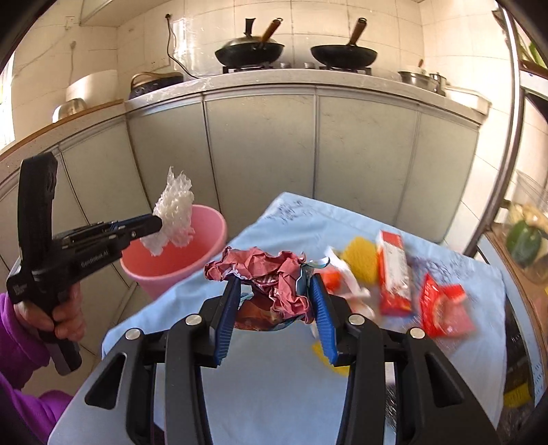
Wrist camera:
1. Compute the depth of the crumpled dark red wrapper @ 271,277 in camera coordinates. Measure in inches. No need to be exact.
4 inches.
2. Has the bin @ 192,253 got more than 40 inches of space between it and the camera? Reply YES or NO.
NO.
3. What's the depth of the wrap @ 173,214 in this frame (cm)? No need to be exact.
22 centimeters.
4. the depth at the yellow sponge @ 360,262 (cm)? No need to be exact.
28 centimeters.
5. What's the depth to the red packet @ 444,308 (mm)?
177 millimeters.
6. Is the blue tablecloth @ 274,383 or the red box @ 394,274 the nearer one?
The blue tablecloth.
